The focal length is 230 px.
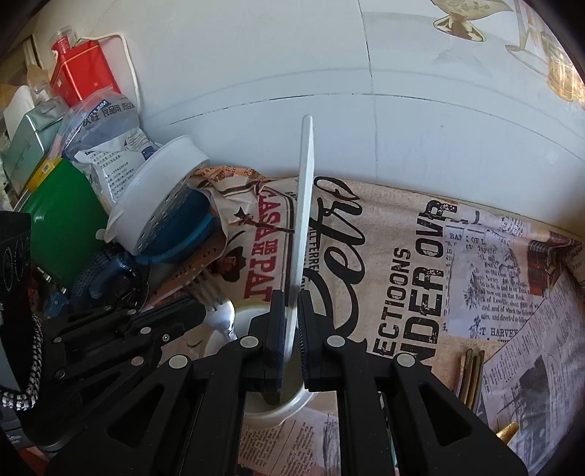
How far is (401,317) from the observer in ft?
0.689

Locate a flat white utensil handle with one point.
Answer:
(305,205)

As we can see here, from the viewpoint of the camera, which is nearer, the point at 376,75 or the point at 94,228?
the point at 376,75

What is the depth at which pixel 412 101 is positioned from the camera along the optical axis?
17.2cm

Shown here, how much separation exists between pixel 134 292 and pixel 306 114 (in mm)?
326

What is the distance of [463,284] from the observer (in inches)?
8.10

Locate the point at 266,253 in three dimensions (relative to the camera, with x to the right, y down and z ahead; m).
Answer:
(-0.026, 0.015, 0.308)

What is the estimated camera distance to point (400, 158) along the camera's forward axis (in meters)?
0.233

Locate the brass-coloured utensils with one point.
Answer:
(470,374)

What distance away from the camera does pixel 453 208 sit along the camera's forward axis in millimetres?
209

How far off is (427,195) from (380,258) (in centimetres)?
9.8

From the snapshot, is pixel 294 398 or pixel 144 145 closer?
pixel 294 398

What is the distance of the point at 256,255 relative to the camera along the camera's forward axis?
1.020ft

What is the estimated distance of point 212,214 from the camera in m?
0.298

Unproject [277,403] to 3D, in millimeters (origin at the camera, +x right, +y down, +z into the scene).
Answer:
(-5, 103, 118)

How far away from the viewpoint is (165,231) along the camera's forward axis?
297 millimetres

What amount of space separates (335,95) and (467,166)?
0.175 metres

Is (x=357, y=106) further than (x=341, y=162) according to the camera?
No

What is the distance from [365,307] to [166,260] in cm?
26.2
